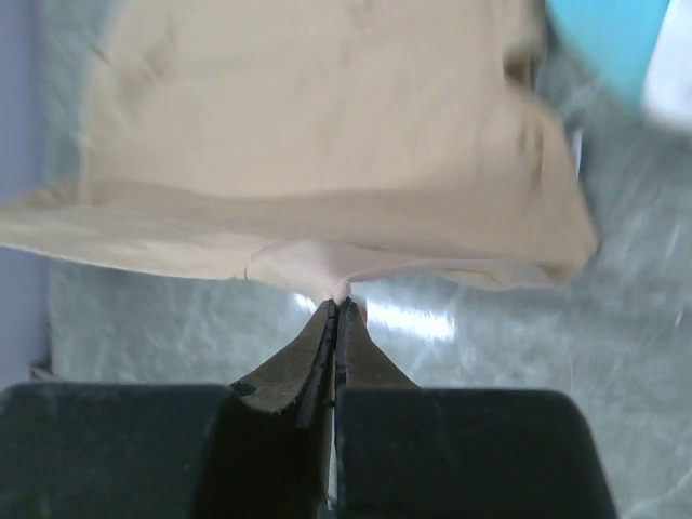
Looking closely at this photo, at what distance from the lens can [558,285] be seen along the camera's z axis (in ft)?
1.187

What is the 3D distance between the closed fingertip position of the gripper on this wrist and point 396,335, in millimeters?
294

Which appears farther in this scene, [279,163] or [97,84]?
[97,84]

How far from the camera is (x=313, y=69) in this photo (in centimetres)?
43.9

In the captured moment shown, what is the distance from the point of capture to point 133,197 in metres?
0.553

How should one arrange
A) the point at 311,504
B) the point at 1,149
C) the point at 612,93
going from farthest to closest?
the point at 1,149 → the point at 612,93 → the point at 311,504

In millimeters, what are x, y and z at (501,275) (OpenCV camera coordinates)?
(128, 16, 371)

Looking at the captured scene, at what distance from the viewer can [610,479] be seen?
36.2cm

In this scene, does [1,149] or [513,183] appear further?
[1,149]

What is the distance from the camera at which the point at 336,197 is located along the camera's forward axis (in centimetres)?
43.5

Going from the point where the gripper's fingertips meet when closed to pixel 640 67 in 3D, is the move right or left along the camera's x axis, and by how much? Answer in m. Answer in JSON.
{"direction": "right", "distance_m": 0.181}

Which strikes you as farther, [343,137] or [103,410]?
[343,137]

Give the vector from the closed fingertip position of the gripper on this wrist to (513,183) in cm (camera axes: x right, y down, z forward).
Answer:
(14.0, -8.1, 21.1)

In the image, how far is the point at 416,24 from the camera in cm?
38.8

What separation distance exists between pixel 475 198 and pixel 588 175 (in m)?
0.091

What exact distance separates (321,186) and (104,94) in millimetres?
373

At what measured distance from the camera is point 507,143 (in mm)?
359

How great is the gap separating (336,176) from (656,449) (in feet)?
1.211

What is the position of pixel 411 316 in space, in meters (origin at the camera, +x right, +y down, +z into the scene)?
(0.056, 0.059, 0.423)

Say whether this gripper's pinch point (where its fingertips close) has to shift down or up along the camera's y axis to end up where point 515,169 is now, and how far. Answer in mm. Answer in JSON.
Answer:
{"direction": "up", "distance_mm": 93}

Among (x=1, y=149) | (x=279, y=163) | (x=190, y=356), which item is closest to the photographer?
(x=279, y=163)

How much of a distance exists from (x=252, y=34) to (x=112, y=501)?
0.520m

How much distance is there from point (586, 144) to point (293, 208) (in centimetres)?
28.0

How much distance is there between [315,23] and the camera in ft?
1.418

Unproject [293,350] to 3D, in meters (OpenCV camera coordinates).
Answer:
(-0.014, 0.022, 0.098)

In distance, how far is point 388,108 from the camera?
0.406 m

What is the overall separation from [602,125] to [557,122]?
1.33 inches
